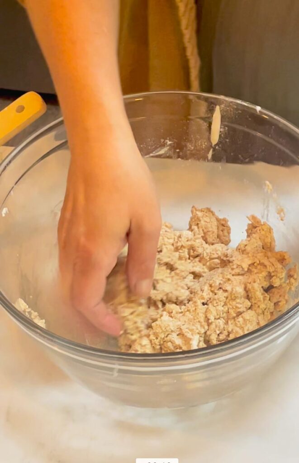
the smear of dough near (x=215, y=126) grasp width	8 millimeters.
the smear of dough near (x=215, y=126) depth (from camera)	626 millimeters.
real length of the smear of dough near (x=215, y=126)	35 millimeters.
